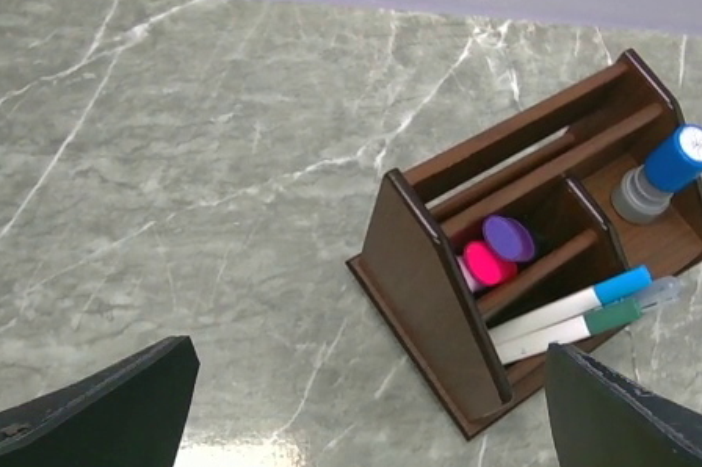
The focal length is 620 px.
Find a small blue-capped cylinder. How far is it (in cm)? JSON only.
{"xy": [688, 151], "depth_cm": 33.0}
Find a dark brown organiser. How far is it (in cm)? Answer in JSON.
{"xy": [560, 168], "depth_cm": 34.1}
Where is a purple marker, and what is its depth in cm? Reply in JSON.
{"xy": [505, 234], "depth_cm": 30.9}
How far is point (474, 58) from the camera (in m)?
0.53
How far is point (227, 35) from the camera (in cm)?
49.6
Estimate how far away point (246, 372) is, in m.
0.40
